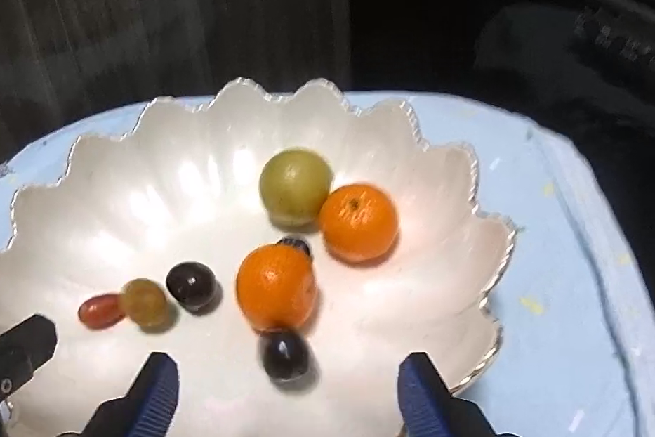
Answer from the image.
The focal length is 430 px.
Determine whether the brown fruit seen at column 144, row 301 is down or up from the white scalloped bowl seen at column 114, row 216 in the image.
=> down
Against the white scalloped bowl seen at column 114, row 216, is the blurred dark plum down or up in the picture?
=> down
Relative to the blurred dark plum, is the white scalloped bowl seen at column 114, row 216 on the left or the right in the image?
=> left
In terms of width, is the blurred dark plum larger than 1 cm? Answer yes or no.
=> yes
To put the brown fruit seen at column 144, row 301 where the blurred dark plum is, should it go right or left in the photo?
=> right
